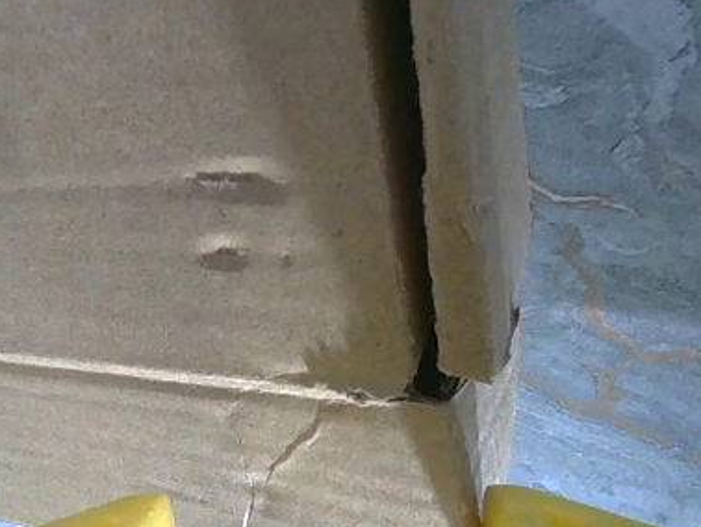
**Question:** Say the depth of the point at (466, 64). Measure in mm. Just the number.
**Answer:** 69

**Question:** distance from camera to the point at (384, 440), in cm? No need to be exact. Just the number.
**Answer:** 9

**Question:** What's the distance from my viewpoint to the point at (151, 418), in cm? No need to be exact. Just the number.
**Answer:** 11

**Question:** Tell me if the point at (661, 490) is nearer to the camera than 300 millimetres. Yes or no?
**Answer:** yes

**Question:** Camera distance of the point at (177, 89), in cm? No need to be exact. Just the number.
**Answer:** 8

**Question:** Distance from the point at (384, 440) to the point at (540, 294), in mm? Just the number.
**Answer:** 41

